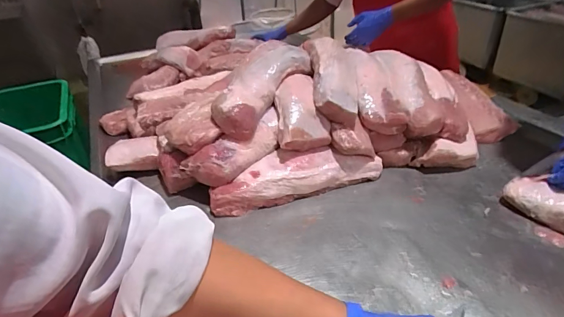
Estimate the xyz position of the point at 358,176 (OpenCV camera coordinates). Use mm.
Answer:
(193, 45, 906)

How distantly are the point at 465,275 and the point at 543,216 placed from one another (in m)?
0.261

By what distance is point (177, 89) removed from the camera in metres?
1.120

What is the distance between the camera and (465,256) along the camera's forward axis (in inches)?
26.63

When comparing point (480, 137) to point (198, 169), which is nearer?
point (198, 169)

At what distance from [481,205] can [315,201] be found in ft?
1.229

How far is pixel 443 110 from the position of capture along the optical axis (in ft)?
3.197

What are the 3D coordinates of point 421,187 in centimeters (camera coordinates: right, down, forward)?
(34.4, 7.2, 89.2)

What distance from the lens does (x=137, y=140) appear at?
98.7 cm

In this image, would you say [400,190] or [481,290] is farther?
[400,190]

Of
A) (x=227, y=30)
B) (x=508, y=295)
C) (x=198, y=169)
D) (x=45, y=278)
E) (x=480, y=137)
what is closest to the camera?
(x=45, y=278)

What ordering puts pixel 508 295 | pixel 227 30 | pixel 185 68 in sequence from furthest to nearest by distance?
pixel 227 30 > pixel 185 68 > pixel 508 295

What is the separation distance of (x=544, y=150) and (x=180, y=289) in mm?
1043

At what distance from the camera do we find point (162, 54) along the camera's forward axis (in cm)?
159.7

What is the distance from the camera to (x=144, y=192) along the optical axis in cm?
33.5

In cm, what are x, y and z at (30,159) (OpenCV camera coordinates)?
(-18.2, 0.1, 26.1)

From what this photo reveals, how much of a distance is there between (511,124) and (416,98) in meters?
0.387

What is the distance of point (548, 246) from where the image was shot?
710 millimetres

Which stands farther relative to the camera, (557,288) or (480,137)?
(480,137)

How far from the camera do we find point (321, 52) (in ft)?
3.404

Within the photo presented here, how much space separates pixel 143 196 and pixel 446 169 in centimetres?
83.9

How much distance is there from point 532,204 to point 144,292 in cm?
80.6

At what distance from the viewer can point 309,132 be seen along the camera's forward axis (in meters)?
0.862
